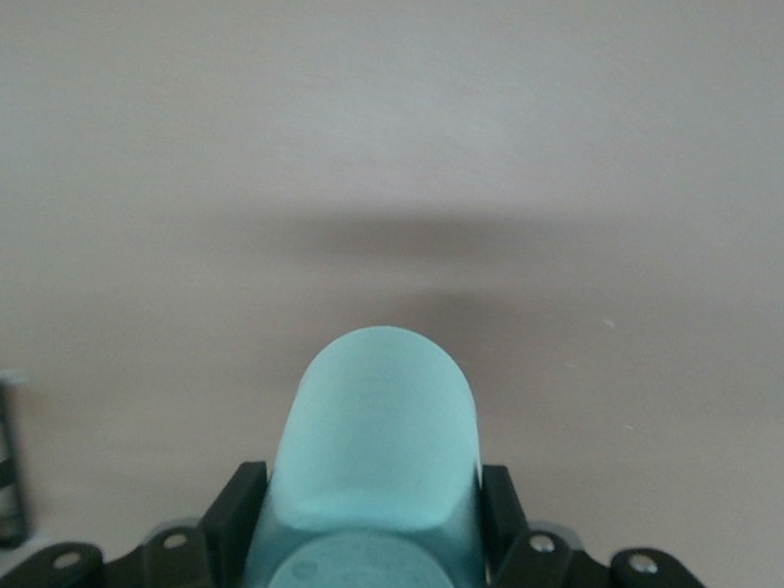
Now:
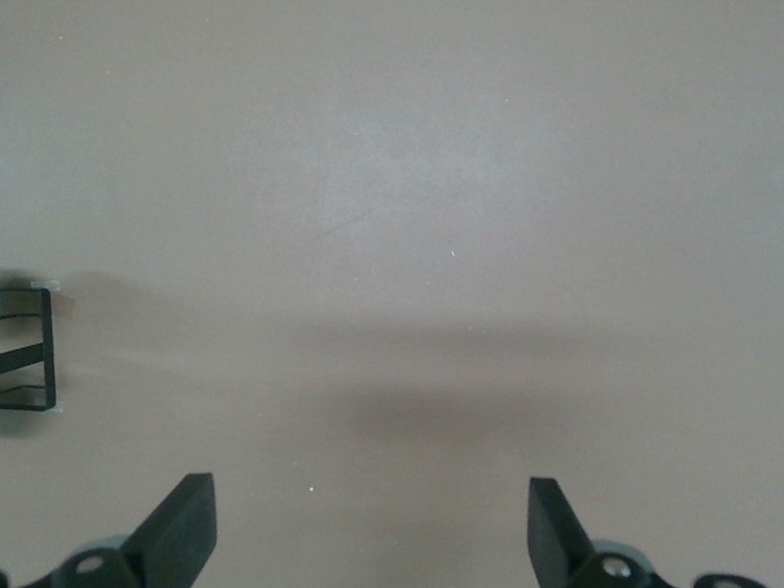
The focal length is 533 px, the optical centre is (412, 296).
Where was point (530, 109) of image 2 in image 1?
[751, 92]
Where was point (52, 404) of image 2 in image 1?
[31, 532]
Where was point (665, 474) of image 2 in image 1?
out of view
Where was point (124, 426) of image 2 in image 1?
hidden
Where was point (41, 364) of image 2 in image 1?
[11, 488]
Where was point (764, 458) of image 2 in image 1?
out of view
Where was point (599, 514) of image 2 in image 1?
out of view
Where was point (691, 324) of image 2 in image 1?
out of view
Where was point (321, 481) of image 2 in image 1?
out of view
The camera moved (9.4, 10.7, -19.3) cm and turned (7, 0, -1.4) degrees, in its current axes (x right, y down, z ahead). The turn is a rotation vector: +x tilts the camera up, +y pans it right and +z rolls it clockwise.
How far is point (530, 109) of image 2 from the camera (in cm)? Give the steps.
In image 1: (751, 92)
Lens distortion: small
Without the rotation = (751, 92) rotated by (-7, 0, 1.4) degrees = (742, 172)
Shift in x = 742 - 530 = 212 px
Pixels from centre = 742 - 412 = 330 px
Depth = (focal length × move right - pixels from centre × move ahead) / shift = (533 × 9.4 - 330 × (-19.3)) / 212 = (5010.2 - (-6369)) / 212 = 11379.2 / 212 = 53.7 cm
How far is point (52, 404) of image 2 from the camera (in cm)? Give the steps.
In image 1: (31, 532)
Lens distortion: small
Without the rotation = (31, 532) rotated by (-7, 0, 1.4) degrees = (0, 604)
Shift in y = 604 - 404 = 200 px
Pixels from centre = 604 - 296 = 308 px
Depth = (focal length × move down - pixels from centre × move ahead) / shift = (533 × 10.7 - 308 × (-19.3)) / 200 = (5703.1 - (-5944.4)) / 200 = 11647.5 / 200 = 58.2 cm
